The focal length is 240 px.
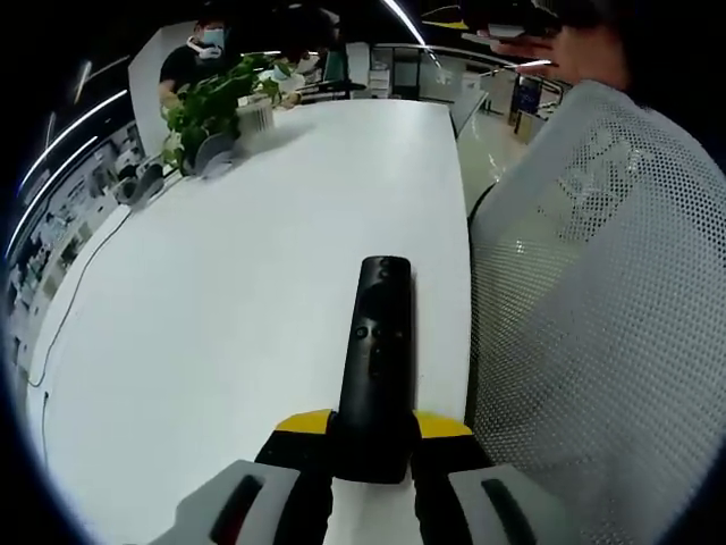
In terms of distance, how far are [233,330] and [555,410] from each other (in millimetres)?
214

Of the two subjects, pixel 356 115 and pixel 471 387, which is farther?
pixel 356 115

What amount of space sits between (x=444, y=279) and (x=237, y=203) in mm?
285

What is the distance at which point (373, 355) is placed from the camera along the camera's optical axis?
0.119 metres

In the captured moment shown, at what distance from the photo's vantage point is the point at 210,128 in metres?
0.336

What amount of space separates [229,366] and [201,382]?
28 millimetres

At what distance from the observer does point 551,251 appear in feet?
0.415

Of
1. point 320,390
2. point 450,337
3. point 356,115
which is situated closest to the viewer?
point 320,390

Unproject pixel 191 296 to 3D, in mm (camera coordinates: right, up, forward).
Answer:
(-172, -4, 176)

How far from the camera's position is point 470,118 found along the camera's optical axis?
64.7 centimetres

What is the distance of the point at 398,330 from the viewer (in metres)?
0.127

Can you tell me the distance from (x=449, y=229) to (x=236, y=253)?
0.214 m

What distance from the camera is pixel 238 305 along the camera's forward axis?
16.9 cm

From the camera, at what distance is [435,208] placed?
0.816 ft

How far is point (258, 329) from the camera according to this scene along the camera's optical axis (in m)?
0.157

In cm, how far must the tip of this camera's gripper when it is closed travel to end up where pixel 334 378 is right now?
2.5

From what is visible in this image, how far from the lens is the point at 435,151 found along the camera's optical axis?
38.1cm

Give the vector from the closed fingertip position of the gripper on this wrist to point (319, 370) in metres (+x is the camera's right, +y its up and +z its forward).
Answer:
(-0.032, 0.003, 0.015)

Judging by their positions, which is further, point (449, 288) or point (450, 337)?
point (449, 288)

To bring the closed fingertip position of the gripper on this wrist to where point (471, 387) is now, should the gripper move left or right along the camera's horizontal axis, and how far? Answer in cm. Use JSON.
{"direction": "right", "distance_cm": 6.6}

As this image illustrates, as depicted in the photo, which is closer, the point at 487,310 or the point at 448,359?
the point at 448,359

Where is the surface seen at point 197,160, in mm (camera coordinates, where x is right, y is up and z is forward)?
(-351, 262, 322)

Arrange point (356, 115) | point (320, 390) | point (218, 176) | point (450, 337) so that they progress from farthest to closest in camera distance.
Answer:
point (356, 115) > point (218, 176) > point (450, 337) > point (320, 390)

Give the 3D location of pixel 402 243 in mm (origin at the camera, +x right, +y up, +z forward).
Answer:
(24, 44, 210)

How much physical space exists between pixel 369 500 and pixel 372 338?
0.298 feet

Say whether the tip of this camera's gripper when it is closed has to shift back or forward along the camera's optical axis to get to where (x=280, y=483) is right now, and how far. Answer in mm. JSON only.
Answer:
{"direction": "back", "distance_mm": 76}

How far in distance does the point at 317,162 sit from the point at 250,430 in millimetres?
376
